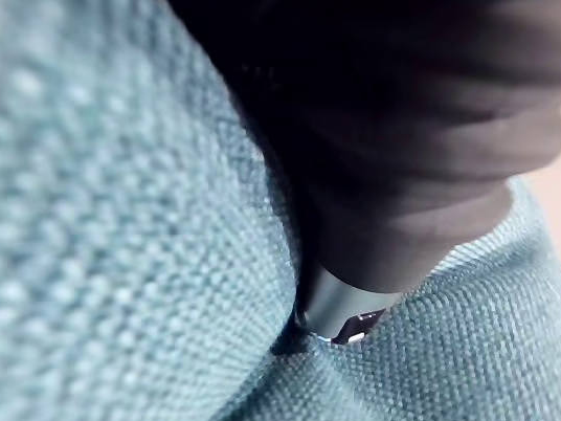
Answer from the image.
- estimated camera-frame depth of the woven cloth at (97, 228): 46 mm
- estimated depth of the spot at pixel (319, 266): 71 mm
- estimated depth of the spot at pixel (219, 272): 62 mm
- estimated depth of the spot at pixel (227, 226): 63 mm
